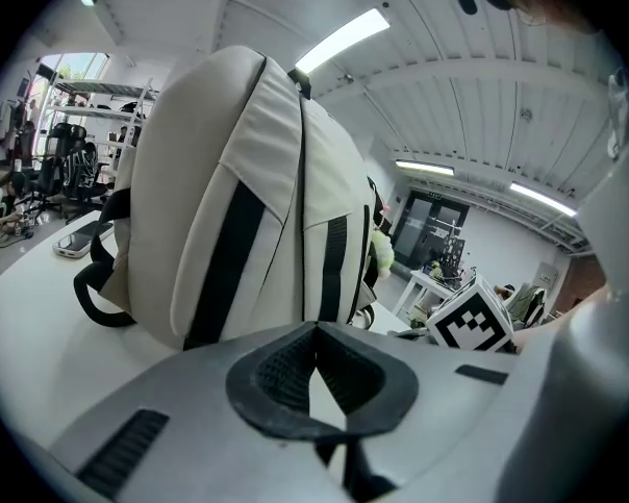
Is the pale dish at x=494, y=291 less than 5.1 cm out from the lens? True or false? Not in this picture.
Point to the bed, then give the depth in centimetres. No bed visible.
